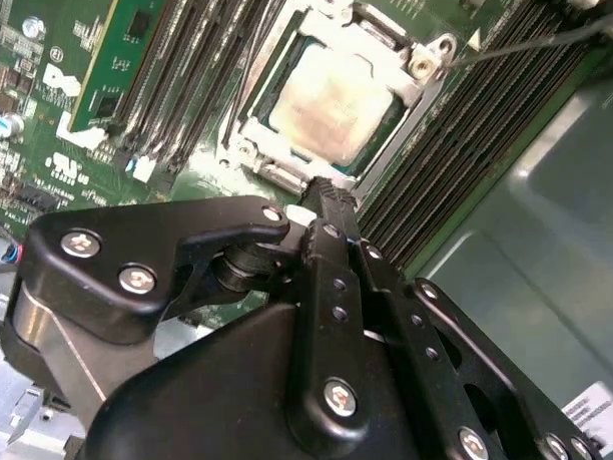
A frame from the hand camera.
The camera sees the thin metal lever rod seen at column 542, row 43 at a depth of 16.6 cm.
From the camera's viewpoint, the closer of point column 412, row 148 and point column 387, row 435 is point column 387, row 435.
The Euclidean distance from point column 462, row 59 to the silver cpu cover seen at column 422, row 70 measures 1.9 cm.
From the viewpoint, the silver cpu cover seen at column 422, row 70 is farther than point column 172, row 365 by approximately 10.6 cm.
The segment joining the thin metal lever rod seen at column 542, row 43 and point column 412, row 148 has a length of 6.7 cm.
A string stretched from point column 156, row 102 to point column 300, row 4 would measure 7.3 cm.
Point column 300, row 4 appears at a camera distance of 15.6 cm.
